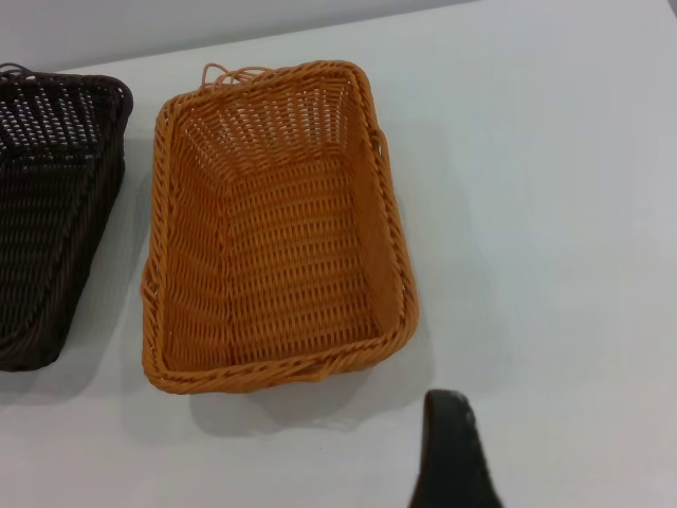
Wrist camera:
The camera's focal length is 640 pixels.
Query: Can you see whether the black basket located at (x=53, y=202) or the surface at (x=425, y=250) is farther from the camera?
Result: The black basket located at (x=53, y=202) is farther.
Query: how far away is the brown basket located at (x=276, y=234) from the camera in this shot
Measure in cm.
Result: About 56.9 centimetres.
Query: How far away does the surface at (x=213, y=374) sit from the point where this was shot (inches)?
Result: Around 17.0 inches.
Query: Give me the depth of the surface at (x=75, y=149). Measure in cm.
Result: Maybe 66.0 centimetres.
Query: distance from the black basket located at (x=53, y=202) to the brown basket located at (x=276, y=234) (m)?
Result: About 0.234 metres, straight-line.
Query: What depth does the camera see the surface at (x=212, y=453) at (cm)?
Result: Looks like 48.4 centimetres.
